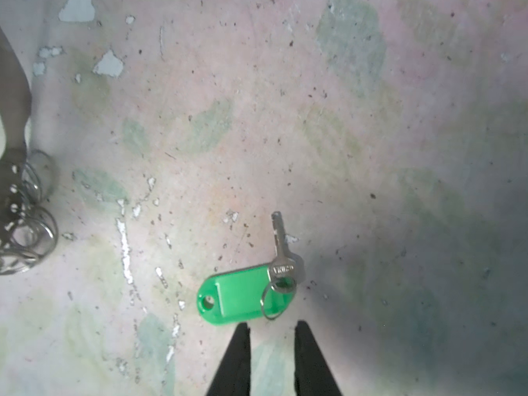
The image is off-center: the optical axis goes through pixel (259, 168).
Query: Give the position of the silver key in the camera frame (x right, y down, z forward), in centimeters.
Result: 0.6, 3.8, 13.1
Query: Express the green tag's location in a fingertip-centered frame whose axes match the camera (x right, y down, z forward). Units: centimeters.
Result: -1.9, 0.1, 3.8
